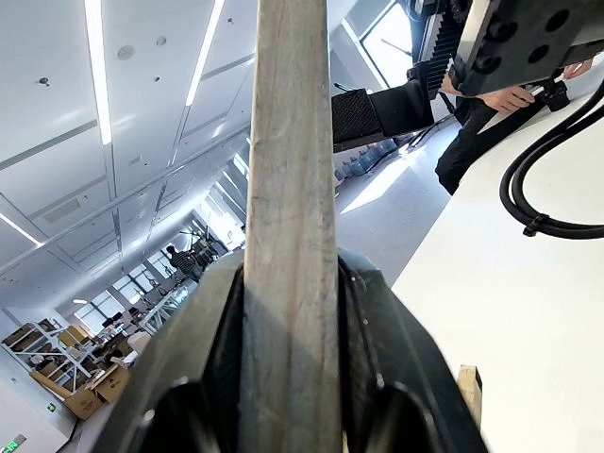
Q: Estimate the real-world distance between the point at (580, 407) and the point at (464, 180). Give it in centimetres. Digits only.
A: 72.4
Q: Which has more distance from the camera: the point at (503, 278) or the point at (580, 407)?
A: point at (503, 278)
Q: what depth is the point at (260, 123) at
Give it in centimetres. Digits only.
A: 8.6
Q: is the point at (464, 180) nearer to camera compared to the point at (525, 369)
(Y/N)
A: N
Q: Range to the point at (562, 320)? Give it in centimetres. Digits only.
A: 34.5
Q: Say the depth of the point at (286, 203). Give it in centimetres. Digits only.
A: 7.7
Q: Roughly how far is the point at (260, 123) from the point at (562, 320) in the actual scene? Give it in centimetres. Digits only.
A: 43.8
